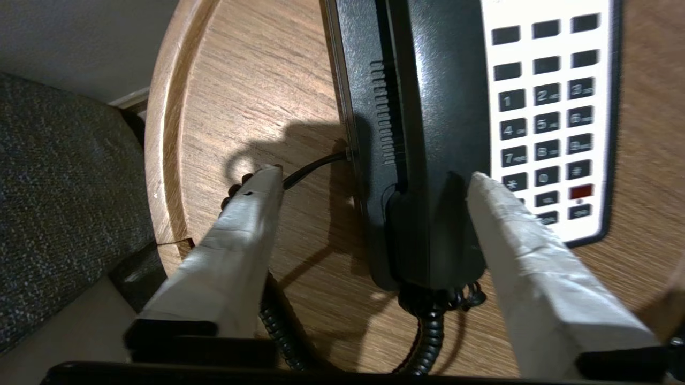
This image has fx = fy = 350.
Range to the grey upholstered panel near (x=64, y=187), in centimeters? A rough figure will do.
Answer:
39 cm
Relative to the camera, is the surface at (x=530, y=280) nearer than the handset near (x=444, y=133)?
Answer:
yes
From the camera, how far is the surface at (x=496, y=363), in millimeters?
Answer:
255 mm
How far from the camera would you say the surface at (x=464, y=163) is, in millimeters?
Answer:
157 mm
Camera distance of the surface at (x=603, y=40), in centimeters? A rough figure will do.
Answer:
17 cm
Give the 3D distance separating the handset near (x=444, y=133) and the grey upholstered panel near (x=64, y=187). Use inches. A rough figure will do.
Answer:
17 in
